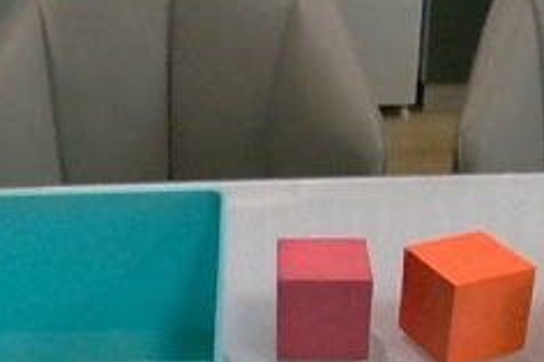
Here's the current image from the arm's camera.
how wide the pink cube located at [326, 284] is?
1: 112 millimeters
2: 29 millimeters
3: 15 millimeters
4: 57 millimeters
4: 57 millimeters
